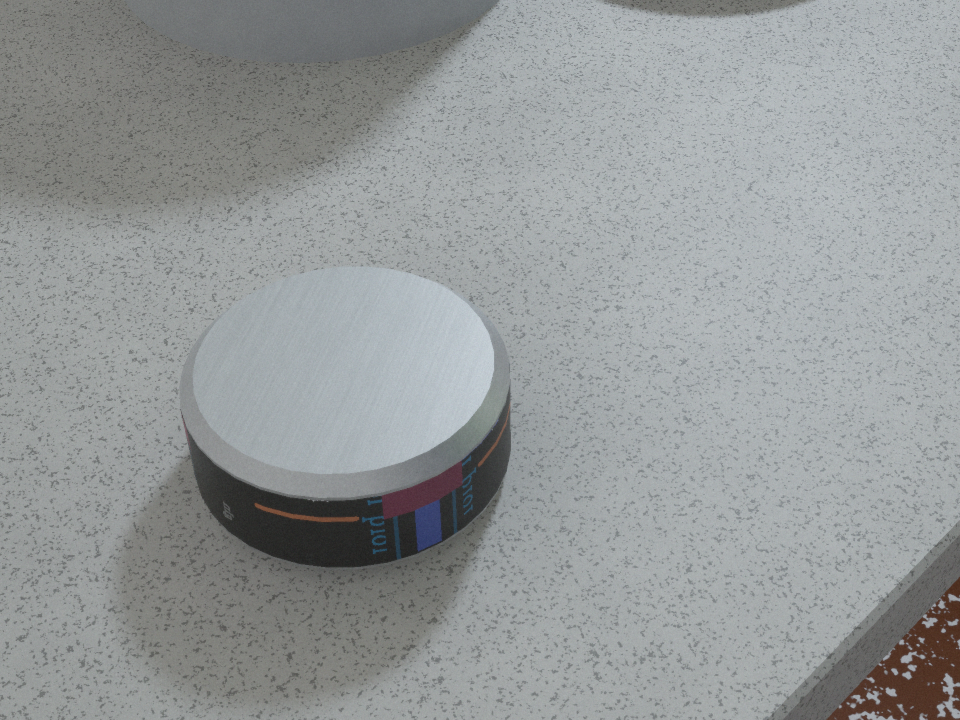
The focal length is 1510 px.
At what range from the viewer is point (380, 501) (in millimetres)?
361

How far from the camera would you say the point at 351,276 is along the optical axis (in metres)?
0.411

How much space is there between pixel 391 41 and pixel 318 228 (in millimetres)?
106

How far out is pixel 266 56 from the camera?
1.817 feet

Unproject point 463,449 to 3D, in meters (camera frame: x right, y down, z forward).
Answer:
(-0.004, 0.022, 0.368)

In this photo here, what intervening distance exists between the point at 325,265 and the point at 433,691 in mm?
161

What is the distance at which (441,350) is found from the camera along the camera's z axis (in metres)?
0.389

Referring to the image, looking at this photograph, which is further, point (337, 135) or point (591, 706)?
point (337, 135)

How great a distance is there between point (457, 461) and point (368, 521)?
0.085ft

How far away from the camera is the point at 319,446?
365mm

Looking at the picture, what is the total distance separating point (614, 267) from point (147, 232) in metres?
0.149

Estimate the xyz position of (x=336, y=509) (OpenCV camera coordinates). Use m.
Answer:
(-0.034, 0.036, 0.361)

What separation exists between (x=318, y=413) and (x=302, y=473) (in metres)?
0.020

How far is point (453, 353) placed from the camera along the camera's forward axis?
0.388 metres

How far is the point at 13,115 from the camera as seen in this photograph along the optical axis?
0.533m

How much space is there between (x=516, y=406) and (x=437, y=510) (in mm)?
60

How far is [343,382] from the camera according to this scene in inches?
14.99

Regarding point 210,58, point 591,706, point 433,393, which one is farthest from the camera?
point 210,58

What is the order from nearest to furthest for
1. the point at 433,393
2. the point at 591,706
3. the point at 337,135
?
the point at 591,706
the point at 433,393
the point at 337,135

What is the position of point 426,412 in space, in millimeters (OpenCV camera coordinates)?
(-13, 13, 373)

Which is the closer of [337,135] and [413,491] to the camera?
[413,491]

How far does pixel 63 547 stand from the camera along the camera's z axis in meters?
0.389
